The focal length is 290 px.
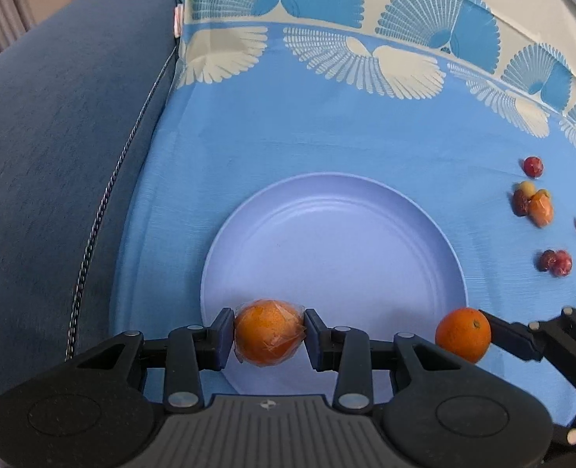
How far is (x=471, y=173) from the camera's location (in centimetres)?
29.9

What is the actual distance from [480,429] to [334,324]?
0.533 feet

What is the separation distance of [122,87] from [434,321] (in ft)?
1.13

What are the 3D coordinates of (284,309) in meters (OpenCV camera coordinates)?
(-0.001, 0.037, 0.138)

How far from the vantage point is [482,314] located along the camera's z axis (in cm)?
14.5

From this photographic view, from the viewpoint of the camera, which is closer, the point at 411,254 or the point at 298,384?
the point at 298,384

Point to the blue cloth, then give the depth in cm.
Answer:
(318, 140), 29.9 cm

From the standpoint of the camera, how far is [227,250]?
208 millimetres

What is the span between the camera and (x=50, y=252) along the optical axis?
133 millimetres

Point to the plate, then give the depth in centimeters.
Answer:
(427, 226), 22.8 centimeters

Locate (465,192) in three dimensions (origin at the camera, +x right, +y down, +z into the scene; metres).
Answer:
(0.202, -0.049, 0.284)

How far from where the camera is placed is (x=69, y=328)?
14.0 centimetres

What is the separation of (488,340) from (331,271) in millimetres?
127

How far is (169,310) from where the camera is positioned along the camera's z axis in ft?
0.62

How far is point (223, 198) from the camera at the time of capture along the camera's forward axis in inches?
9.79

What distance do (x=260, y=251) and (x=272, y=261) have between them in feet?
0.04

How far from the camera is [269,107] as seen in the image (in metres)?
0.32

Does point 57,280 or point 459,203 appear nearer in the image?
point 57,280

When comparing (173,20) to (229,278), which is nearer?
(229,278)
